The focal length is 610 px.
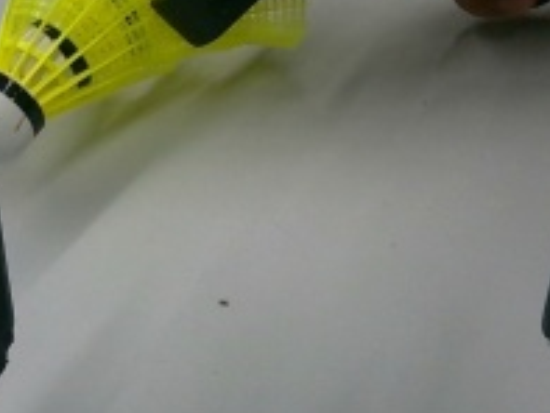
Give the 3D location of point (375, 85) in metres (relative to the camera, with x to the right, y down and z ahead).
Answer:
(0.040, -0.048, 0.249)

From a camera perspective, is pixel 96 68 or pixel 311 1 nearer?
pixel 96 68

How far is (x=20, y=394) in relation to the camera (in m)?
0.157

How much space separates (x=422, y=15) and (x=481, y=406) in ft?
0.636

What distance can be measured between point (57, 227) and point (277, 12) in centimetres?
11.4

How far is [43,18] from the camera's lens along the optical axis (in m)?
0.196

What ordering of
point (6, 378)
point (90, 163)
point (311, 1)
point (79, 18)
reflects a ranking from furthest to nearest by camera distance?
point (311, 1), point (90, 163), point (79, 18), point (6, 378)

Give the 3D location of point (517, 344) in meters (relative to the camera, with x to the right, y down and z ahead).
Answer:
(0.063, 0.036, 0.159)

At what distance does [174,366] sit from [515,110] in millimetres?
155

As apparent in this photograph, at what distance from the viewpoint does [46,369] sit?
162 millimetres

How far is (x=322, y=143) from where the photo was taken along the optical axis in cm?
22.5

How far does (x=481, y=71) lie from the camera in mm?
250

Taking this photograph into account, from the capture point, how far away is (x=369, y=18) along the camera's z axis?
0.941 ft

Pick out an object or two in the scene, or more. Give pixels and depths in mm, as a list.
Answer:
- shuttlecock (76, 20): 198 mm

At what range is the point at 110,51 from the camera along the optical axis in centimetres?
20.5

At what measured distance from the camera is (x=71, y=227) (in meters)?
0.203

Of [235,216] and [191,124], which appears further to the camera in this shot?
[191,124]
